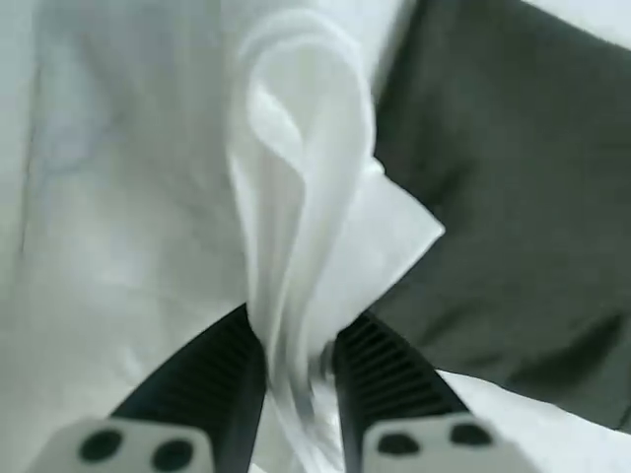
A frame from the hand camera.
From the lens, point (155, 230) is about 20 cm away.
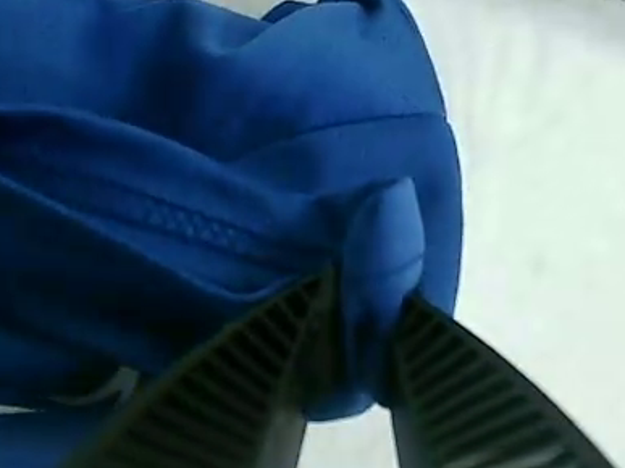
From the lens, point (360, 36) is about 16 cm away.
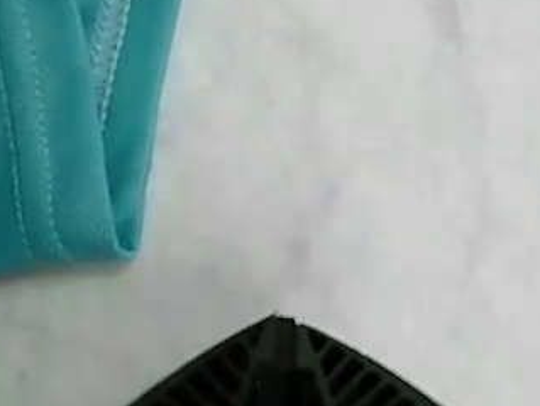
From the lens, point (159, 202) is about 15 cm away.
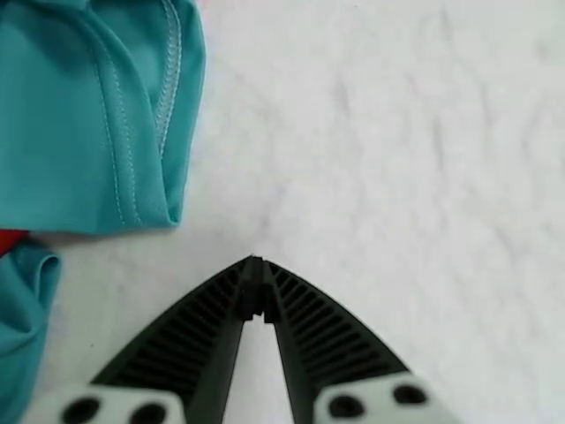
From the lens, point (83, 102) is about 14 cm away.
